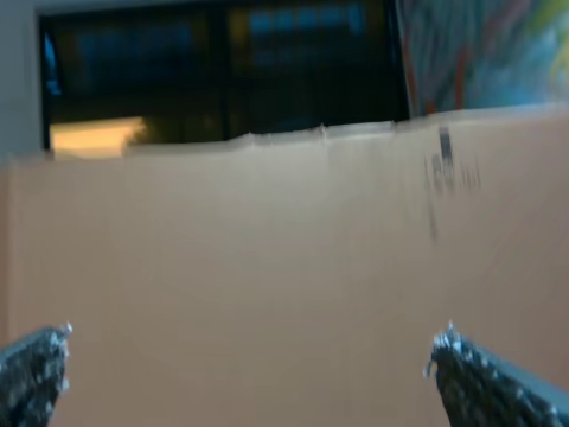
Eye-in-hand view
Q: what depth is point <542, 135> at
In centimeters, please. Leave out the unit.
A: 81.2
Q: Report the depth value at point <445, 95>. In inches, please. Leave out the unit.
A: 83.1
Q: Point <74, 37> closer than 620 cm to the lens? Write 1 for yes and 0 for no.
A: 1
